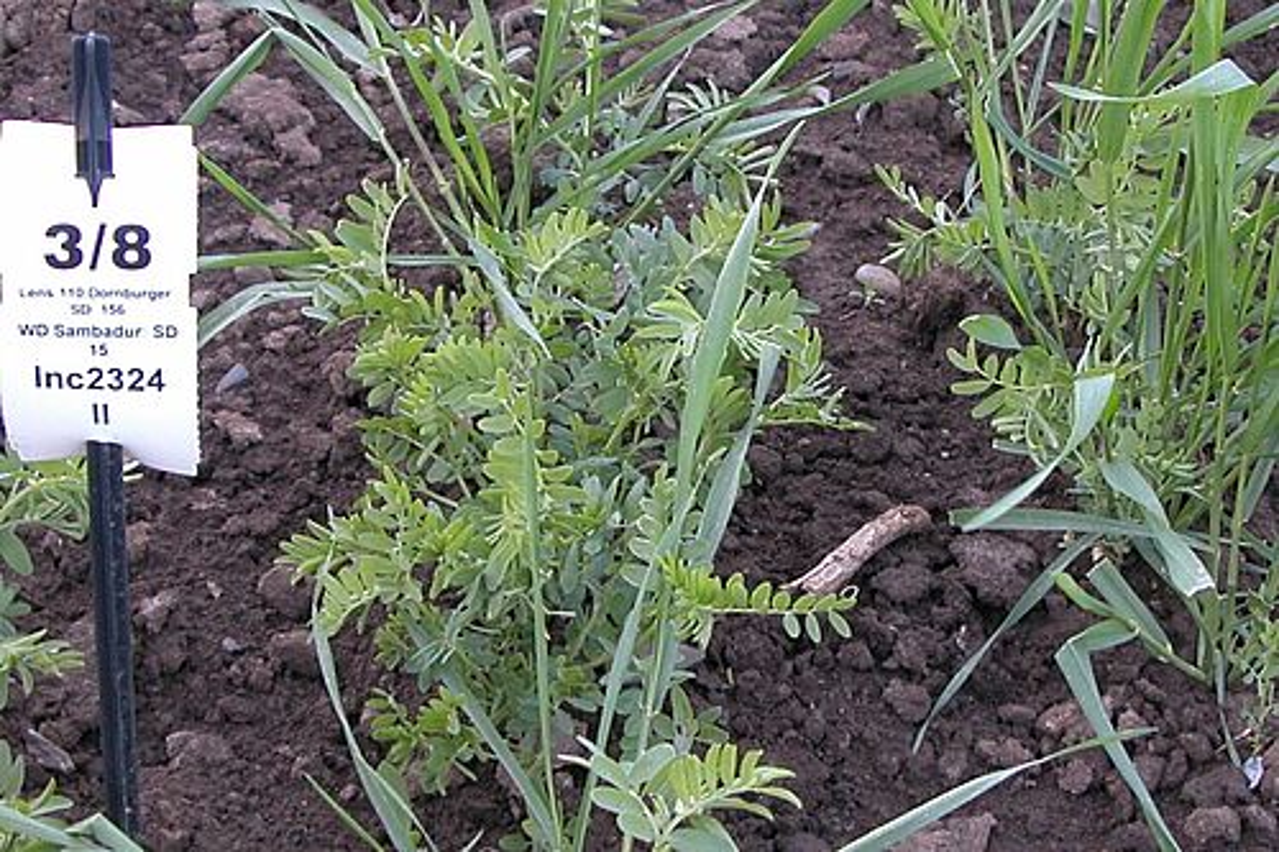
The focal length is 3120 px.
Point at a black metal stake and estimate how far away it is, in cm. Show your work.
Position in the image: (111, 487)
Endpoints: (95, 34), (126, 832)
Size in pixels = sqrt((126 - 95)**2 + (832 - 34)**2) = 799 px
Real size ~ 29.1 cm
Distance = focal length * real size / size in pixels = 3120 * 29.1 / 799 = 113.6 cm
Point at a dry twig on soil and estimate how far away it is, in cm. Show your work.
Position in the image: (860, 548)
Endpoints: (786, 587), (922, 507)
Size in pixels = sqrt((922 - 786)**2 + (587 - 507)**2) = 158 px
Real size ~ 6.9 cm
Distance = focal length * real size / size in pixels = 3120 * 6.9 / 158 = 136.3 cm
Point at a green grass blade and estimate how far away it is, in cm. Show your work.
Position in the image: (717, 339)
Endpoints: (671, 533), (794, 134)
Size in pixels = sqrt((794 - 671)**2 + (533 - 134)**2) = 418 px
Real size ~ 15.0 cm
Distance = focal length * real size / size in pixels = 3120 * 15.0 / 418 = 112.0 cm
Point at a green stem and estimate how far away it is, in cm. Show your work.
Position in the image: (538, 617)
Endpoints: (533, 372), (553, 848)
Size in pixels = sqrt((553 - 533)**2 + (848 - 372)**2) = 476 px
Real size ~ 17.2 cm
Distance = focal length * real size / size in pixels = 3120 * 17.2 / 476 = 112.7 cm
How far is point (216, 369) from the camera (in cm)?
148.5
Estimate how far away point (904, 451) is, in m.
1.428
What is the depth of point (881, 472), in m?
1.419
